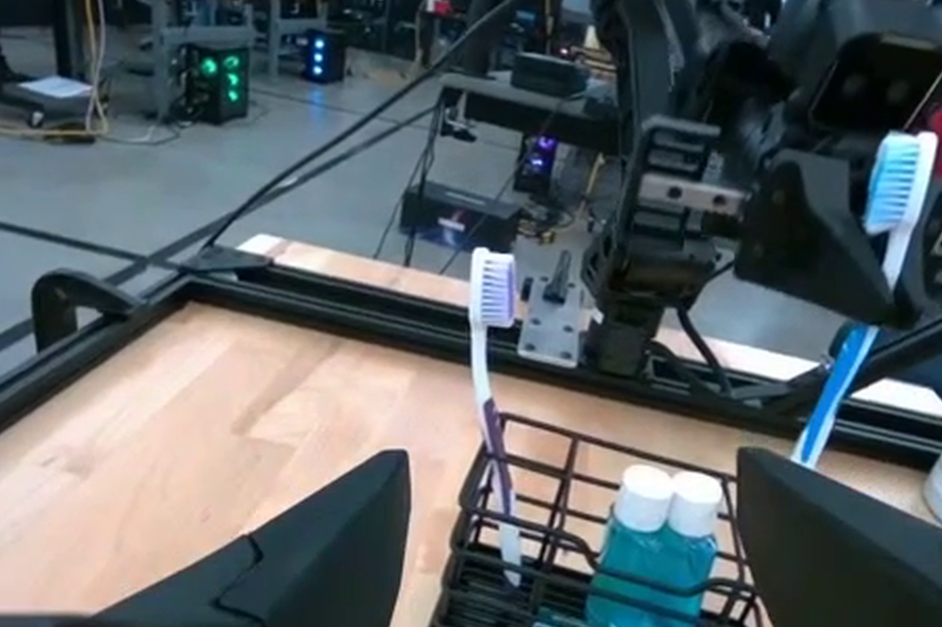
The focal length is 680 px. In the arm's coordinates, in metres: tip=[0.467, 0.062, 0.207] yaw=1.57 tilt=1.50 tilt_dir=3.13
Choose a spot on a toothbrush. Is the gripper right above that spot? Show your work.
Toothbrush: at (907, 154)
Where the gripper would land: below the image
Gap right in the image ≈ 0.112 m
Gap up in the image ≈ 0.134 m
Image right, in the arm's axes = (cos(yaw), sin(yaw)) = (cos(1.57), sin(1.57)) = (0.001, 1.000)
Image up, in the arm's axes = (-sin(yaw), cos(yaw)) = (-1.000, 0.001)
Move = gap right × image right + gap up × image up = 0.112 × (0.001, 1.000) + 0.134 × (-1.000, 0.001) = (-0.134, 0.112) m
New position = tip + move = (0.467, 0.062) + (-0.134, 0.112) = (0.333, 0.174) m
Length of the move = √((-0.134)² + 0.112²) = 0.175 m
Lined up (within 0.02 m)? 0.175 ≥ 0.02, so no
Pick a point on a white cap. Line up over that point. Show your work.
White cap: at (647, 483)
Where the gripper would land: below the image
Gap right in the image ≈ 0.069 m
Gap up in the image ≈ 0.154 m
Image right, in the arm's axes = (cos(yaw), sin(yaw)) = (cos(1.57), sin(1.57)) = (0.001, 1.000)
Image up, in the arm's axes = (-sin(yaw), cos(yaw)) = (-1.000, 0.001)
Move = gap right × image right + gap up × image up = 0.069 × (0.001, 1.000) + 0.154 × (-1.000, 0.001) = (-0.154, 0.069) m
New position = tip + move = (0.467, 0.062) + (-0.154, 0.069) = (0.313, 0.131) m
Length of the move = √((-0.154)² + 0.069²) = 0.169 m
Lined up before moving (within 0.02 m)? 0.169 ≥ 0.02, so no
